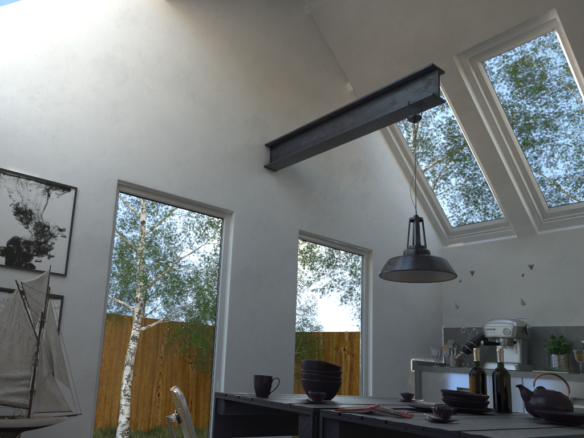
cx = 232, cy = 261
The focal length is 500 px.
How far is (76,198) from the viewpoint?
10.6 feet

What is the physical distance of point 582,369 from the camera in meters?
4.29

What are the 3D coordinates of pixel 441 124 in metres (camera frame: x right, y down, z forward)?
(2.08, -1.34, 4.88)

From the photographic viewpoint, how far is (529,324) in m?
4.71

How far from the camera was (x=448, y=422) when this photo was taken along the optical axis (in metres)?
1.96

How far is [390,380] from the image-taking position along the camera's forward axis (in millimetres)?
4791

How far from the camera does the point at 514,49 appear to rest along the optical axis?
4099mm

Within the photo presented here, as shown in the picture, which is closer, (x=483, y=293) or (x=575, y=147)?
(x=575, y=147)

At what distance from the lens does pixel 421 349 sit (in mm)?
5141

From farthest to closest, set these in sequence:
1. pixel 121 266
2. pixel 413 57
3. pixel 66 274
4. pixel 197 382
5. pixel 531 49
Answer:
1. pixel 413 57
2. pixel 531 49
3. pixel 197 382
4. pixel 121 266
5. pixel 66 274

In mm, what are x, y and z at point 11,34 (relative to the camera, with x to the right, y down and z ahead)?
(-1347, -1414, 3107)

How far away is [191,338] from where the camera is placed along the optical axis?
12.1ft

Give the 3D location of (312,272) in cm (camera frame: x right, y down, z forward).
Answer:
(74, 10, 447)

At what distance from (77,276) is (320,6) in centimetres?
347

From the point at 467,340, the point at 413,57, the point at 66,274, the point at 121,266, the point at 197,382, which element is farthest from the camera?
the point at 467,340

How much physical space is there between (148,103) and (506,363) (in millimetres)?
3754

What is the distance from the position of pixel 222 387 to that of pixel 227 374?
10cm

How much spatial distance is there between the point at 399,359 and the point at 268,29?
3327mm

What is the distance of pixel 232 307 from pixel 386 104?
5.92ft

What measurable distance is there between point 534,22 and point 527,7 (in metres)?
0.17

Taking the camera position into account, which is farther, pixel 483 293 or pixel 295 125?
pixel 483 293

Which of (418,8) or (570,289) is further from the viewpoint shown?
(570,289)

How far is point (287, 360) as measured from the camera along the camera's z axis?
4.07 meters
